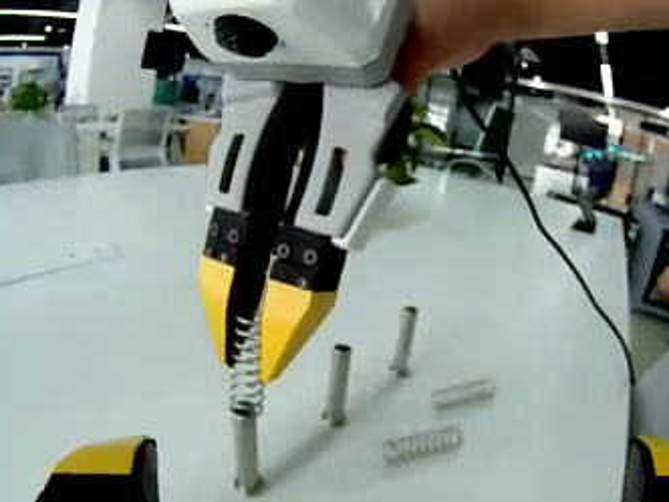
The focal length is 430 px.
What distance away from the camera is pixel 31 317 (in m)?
0.325

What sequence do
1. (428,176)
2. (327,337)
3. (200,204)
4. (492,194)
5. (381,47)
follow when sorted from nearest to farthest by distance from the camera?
1. (381,47)
2. (327,337)
3. (200,204)
4. (492,194)
5. (428,176)

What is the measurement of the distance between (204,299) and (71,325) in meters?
0.239

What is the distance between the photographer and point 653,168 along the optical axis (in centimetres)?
438.0

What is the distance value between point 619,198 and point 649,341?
127.09 inches

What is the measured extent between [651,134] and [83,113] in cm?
713.9

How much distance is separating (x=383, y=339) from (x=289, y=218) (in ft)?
0.831

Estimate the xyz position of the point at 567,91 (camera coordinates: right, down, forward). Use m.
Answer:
(3.469, -2.481, 5.488)

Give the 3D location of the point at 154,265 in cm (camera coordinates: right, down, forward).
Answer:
(-21.8, 1.5, 48.2)

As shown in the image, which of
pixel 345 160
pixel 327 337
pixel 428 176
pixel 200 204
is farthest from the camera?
pixel 428 176

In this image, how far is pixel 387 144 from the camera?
150 mm

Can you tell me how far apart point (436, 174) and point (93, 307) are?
5.318 feet

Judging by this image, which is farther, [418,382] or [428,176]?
[428,176]

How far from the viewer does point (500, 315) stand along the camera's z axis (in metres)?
0.466

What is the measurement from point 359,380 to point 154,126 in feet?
10.449

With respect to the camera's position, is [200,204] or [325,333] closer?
[325,333]

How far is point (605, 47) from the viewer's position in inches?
172.22

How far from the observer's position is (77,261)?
1.513 feet

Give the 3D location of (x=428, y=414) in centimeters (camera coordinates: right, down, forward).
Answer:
(6.6, 11.7, 28.6)

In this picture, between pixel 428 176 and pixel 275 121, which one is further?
pixel 428 176

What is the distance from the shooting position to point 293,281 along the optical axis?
0.157m

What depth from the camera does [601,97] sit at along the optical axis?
5206 mm

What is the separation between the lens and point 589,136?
393.7cm
